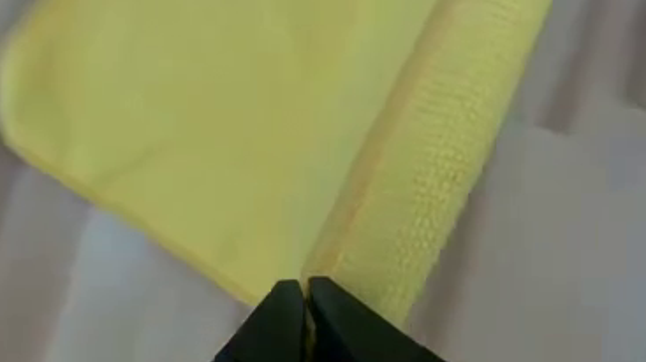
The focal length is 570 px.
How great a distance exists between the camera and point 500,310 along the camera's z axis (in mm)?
300

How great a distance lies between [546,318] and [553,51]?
138 millimetres

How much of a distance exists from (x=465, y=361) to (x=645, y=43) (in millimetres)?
189

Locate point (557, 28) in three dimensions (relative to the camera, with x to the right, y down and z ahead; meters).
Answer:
(0.119, -0.079, 0.316)

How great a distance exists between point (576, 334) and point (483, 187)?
3.46 inches

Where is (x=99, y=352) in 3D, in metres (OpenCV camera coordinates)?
(-0.115, 0.089, 0.278)

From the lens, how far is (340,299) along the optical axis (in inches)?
3.72

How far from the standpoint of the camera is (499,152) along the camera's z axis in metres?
0.31

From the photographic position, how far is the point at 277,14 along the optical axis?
0.30 m

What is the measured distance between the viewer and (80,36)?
289 mm

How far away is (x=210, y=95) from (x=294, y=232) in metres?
0.08

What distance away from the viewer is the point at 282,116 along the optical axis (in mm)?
295

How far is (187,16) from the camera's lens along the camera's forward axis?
0.29 metres

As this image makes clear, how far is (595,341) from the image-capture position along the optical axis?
303 millimetres

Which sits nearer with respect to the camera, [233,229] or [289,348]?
[289,348]

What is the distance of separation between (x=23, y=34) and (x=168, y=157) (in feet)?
0.34

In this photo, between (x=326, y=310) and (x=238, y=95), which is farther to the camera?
(x=238, y=95)

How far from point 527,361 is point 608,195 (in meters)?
0.09

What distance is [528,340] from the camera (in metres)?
0.30

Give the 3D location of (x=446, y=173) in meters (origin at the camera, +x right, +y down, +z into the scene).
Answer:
(0.025, -0.002, 0.125)
